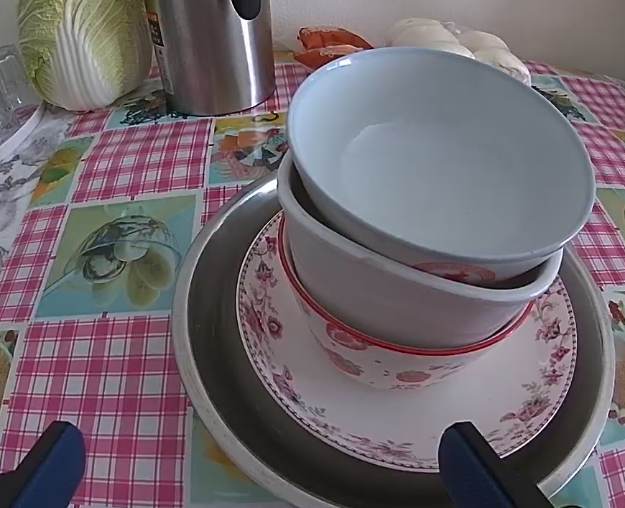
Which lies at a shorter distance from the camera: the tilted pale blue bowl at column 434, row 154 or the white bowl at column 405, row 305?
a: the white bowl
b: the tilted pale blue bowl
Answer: a: the white bowl
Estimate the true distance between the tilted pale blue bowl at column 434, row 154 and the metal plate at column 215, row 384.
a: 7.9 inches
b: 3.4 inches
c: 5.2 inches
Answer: c: 5.2 inches
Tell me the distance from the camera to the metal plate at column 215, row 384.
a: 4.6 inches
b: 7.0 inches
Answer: b: 7.0 inches
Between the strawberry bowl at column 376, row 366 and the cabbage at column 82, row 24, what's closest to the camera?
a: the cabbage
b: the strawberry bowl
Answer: b: the strawberry bowl
